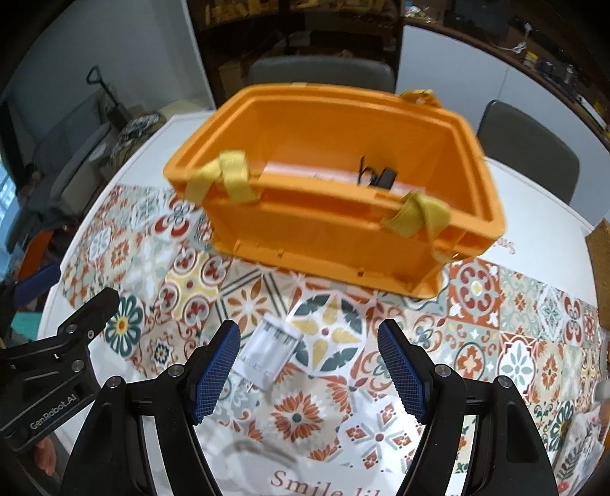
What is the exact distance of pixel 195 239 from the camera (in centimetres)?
31.4

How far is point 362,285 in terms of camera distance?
269mm

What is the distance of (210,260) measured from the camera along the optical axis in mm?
297

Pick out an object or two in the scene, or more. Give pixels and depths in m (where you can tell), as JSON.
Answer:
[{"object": "clear plastic case", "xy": [268, 349]}, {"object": "orange plastic crate", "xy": [327, 237], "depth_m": 0.213}, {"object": "brown board", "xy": [600, 263]}]

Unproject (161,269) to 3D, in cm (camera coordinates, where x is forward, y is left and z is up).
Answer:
(29.5, 21.3, -1.0)

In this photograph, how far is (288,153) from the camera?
33.3 centimetres

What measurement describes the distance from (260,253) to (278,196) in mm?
120

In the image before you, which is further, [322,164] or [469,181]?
[322,164]

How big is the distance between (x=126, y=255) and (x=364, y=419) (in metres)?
0.420

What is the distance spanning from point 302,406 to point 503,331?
0.894 ft

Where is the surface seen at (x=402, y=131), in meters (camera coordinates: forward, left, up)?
(0.246, -0.117, 0.165)

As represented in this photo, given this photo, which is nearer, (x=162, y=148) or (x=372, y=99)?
(x=372, y=99)

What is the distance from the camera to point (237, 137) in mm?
253

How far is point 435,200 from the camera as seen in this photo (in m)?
0.125

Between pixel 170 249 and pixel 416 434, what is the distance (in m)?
0.405

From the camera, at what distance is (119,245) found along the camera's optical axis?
1.066ft

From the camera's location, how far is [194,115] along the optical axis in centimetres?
51.8

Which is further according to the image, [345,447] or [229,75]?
[229,75]
